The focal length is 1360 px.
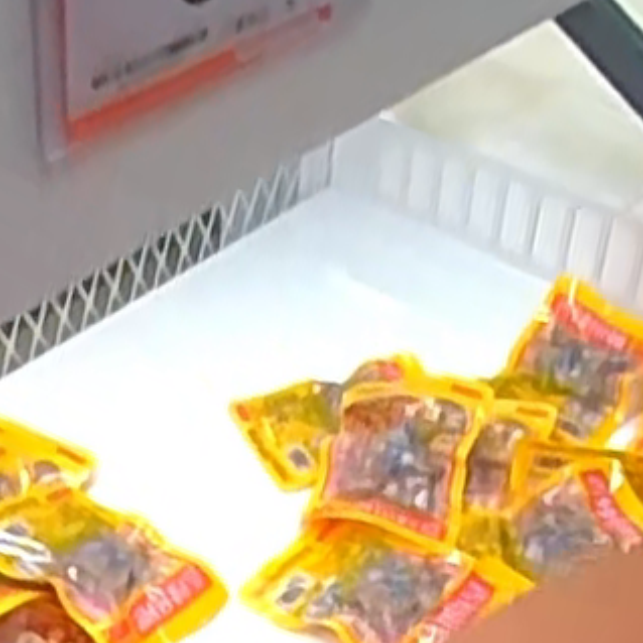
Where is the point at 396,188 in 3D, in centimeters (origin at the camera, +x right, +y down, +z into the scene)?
(5.0, -9.0, 93.2)

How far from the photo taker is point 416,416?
735 mm

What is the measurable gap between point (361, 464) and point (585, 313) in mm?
178

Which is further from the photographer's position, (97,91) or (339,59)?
(339,59)

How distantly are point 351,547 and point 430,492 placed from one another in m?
0.054

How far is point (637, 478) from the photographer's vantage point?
0.709 meters

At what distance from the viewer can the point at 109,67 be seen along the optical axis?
26.1 centimetres

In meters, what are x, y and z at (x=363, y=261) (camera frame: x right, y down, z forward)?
(0.027, -0.038, 0.873)

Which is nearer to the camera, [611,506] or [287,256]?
[611,506]

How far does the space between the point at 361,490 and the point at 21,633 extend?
0.193 meters

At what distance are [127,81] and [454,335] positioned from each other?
26.45 inches

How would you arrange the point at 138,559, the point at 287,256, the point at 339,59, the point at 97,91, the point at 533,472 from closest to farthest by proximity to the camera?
the point at 97,91
the point at 339,59
the point at 138,559
the point at 533,472
the point at 287,256

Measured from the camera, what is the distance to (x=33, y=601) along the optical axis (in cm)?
63.5

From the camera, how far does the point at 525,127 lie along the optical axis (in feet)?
3.762

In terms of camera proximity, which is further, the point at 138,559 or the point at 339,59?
the point at 138,559

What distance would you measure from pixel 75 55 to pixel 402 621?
439mm

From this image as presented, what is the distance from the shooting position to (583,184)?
1.216 metres

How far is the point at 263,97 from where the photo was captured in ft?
1.003

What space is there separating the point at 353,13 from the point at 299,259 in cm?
55.4

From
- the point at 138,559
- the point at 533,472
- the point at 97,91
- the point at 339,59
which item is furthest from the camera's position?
the point at 533,472

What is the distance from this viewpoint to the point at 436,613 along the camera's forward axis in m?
0.640

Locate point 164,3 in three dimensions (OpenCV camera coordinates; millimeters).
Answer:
(-31, -61, 265)

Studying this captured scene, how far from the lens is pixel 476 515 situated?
2.297 feet
